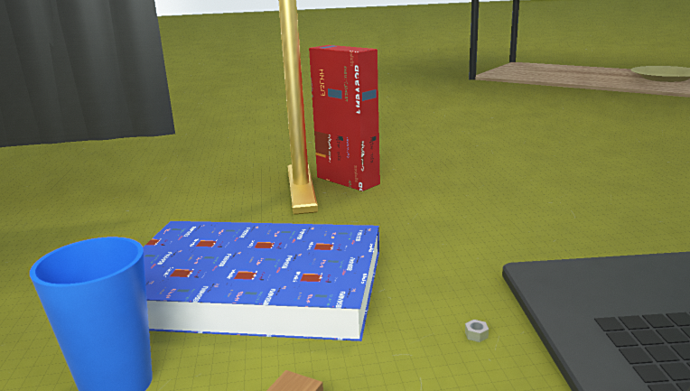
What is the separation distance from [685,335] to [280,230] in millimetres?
359

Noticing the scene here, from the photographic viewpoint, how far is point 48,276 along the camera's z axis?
1.234 feet

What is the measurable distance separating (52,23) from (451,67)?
1.22m

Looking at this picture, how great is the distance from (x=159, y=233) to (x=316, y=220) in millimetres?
176

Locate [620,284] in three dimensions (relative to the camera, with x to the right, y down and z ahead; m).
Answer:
(0.235, 0.076, 0.476)

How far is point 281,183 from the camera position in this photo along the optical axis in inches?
30.77

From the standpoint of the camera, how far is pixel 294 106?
70.0cm

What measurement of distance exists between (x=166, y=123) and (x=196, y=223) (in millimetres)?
156

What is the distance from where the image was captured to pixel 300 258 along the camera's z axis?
1.669 ft

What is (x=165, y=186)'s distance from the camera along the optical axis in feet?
2.60

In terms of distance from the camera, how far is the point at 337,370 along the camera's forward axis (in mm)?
409

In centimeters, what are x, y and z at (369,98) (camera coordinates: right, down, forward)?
(3.1, -12.2, 70.8)

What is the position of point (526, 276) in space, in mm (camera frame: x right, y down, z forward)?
(161, 72, 496)

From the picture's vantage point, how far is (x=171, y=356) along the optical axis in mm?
434

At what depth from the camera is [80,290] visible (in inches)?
13.44

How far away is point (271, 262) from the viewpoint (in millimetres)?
505

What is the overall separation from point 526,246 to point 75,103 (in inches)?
20.88
